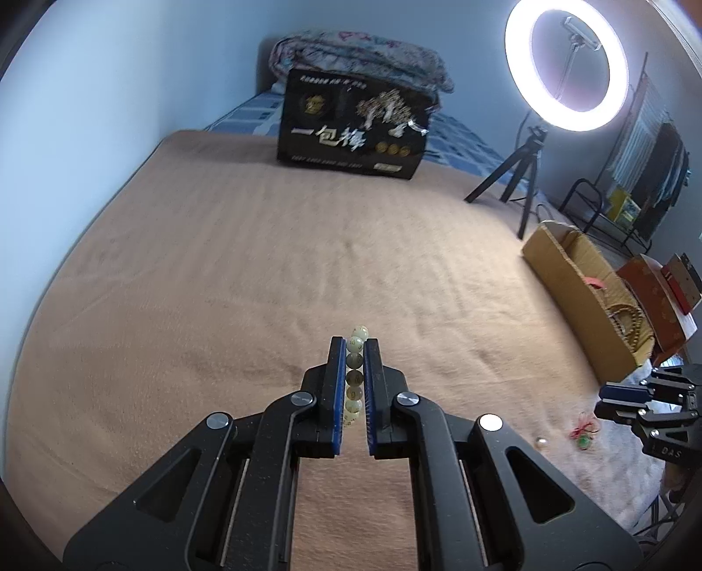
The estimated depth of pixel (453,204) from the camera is 16 inches.
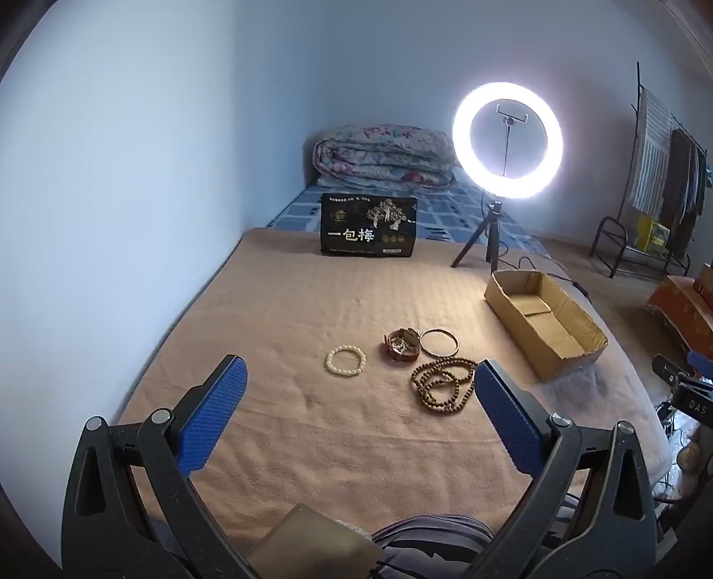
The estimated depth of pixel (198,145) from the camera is 18 inches.
